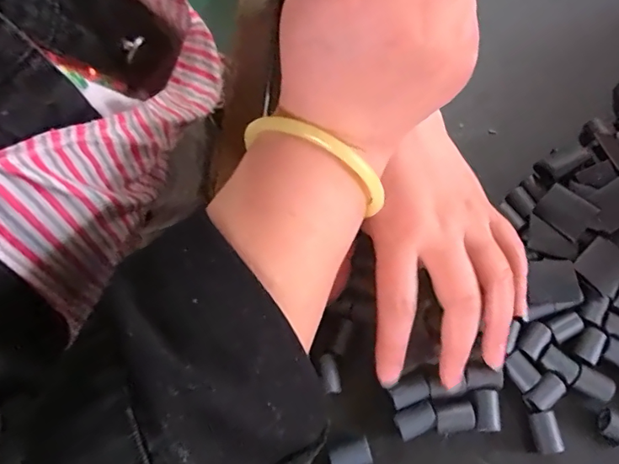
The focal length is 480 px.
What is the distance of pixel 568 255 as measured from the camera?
26.8cm

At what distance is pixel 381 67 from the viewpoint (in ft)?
0.568

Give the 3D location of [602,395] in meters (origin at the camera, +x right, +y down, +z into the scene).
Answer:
(0.162, 0.090, 0.245)

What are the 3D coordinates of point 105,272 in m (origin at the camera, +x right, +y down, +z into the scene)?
(-0.106, 0.020, 0.284)

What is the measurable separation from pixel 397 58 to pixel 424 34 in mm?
13

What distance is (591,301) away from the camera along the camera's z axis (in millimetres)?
261

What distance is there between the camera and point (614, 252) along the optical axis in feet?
0.878

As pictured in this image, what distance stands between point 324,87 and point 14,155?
118 millimetres

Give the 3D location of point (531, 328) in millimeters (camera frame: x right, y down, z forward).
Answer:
(128, 54, 259)

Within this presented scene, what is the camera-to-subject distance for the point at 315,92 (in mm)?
191

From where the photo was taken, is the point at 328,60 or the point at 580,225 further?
the point at 580,225

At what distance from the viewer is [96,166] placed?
0.778ft

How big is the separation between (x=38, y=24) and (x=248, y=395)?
0.176 m

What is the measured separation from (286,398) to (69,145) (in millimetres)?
138

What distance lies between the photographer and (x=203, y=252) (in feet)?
0.662

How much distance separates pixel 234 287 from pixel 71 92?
114 mm

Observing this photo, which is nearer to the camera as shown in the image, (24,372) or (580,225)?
(24,372)

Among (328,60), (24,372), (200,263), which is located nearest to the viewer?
(328,60)

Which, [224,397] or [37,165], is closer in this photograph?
[224,397]

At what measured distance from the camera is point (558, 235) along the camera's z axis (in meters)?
0.274

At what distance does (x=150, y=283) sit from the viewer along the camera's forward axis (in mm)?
202

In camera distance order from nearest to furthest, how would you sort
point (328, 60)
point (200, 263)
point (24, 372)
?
point (328, 60) < point (200, 263) < point (24, 372)

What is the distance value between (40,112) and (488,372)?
24.0cm
